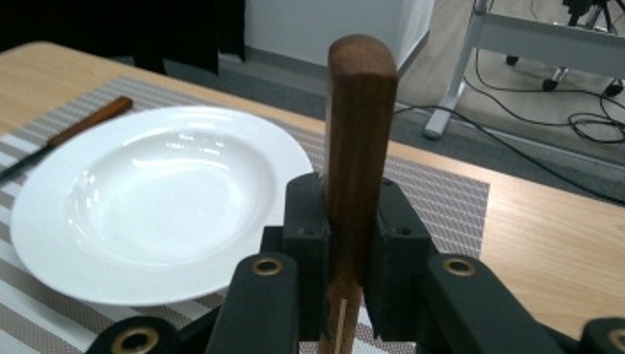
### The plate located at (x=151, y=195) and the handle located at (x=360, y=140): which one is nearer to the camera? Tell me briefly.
The handle is in front.

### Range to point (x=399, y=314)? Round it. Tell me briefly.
Point (x=399, y=314) sits about 8 cm away.

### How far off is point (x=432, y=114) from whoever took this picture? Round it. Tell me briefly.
I'd estimate 168 cm.

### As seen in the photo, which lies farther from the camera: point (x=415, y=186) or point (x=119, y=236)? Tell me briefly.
Point (x=415, y=186) is the farther one.

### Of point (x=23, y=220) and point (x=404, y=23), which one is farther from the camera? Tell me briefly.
That would be point (x=404, y=23).

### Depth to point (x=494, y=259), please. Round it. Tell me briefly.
Point (x=494, y=259) sits about 29 cm away.

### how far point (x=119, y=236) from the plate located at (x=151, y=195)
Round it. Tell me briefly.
Estimated: 5 cm.

